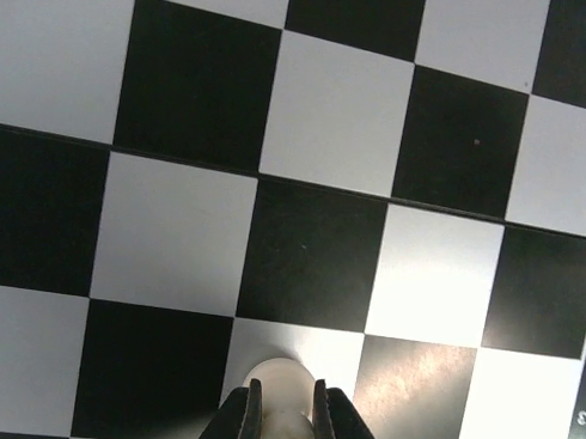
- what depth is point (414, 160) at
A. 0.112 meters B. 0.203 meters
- A
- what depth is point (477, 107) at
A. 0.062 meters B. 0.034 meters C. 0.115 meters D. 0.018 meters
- C
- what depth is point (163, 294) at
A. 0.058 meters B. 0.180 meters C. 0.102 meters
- C
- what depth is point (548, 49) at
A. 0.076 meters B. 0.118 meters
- B
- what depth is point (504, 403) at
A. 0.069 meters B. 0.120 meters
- B
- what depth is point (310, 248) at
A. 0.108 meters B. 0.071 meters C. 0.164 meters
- A
